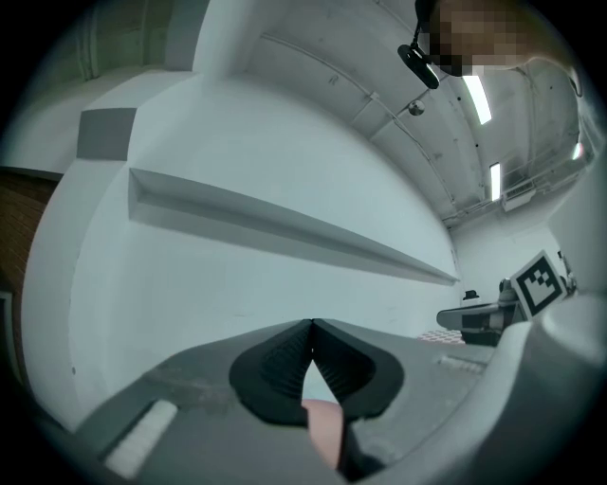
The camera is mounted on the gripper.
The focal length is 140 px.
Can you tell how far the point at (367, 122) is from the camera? 52.3in
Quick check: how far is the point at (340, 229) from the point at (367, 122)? 64.2in
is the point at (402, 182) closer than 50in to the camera No
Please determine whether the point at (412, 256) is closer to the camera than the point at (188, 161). No
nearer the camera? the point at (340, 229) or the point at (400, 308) The point at (340, 229)
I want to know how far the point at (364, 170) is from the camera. 42.5in
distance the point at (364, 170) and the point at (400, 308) 47.2in
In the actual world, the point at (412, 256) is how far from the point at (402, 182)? 46.7in
